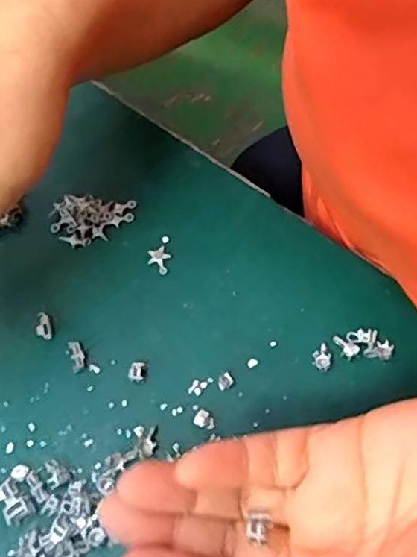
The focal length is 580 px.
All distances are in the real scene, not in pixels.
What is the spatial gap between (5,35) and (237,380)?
0.159 m

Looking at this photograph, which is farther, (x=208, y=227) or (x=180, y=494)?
(x=208, y=227)

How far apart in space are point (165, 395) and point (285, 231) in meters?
0.094

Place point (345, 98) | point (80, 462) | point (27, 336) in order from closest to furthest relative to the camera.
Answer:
point (345, 98) → point (80, 462) → point (27, 336)

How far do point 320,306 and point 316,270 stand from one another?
19mm

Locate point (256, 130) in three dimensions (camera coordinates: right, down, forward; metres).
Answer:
(0.102, -0.312, 1.197)

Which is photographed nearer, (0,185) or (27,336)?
(0,185)

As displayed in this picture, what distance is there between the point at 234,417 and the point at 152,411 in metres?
0.034

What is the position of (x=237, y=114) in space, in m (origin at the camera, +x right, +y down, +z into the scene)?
(0.060, -0.340, 1.177)

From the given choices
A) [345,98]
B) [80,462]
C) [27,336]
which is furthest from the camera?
[27,336]

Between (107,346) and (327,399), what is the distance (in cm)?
9.8

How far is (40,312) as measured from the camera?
0.274 meters

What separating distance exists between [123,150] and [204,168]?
0.049m

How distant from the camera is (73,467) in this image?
9.63 inches

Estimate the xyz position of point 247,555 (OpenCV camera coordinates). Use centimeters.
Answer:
(1.3, 8.8, 19.5)

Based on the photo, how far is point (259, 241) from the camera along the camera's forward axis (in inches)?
10.98

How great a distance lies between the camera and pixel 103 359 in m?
0.263

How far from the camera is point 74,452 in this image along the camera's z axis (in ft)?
0.812

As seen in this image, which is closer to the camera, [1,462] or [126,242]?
[1,462]

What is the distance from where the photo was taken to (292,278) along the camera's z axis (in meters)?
0.269

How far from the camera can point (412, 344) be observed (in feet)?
0.807

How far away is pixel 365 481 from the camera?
0.185m

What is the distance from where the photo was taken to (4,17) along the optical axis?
0.204 metres
